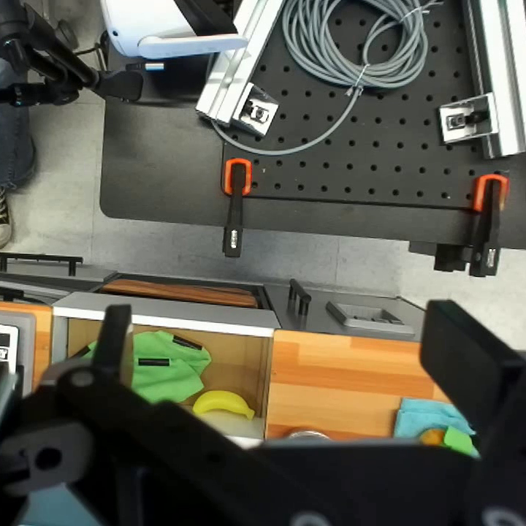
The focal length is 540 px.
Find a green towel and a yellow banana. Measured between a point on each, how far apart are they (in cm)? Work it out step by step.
Green towel: pixel (168, 380), depth ~ 84.7 cm
Yellow banana: pixel (226, 400), depth ~ 84.7 cm
Gap in the image plane ~ 9.7 cm
Depth gap = 84.7 - 84.7 = 0.0 cm
Total distance = sqrt(gap in the image plane**2 + depth gap**2) = sqrt(9.7**2 + 0.0**2) = 9.7 cm
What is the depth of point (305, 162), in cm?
58.5
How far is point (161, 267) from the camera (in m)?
1.352
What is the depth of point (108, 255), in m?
1.366
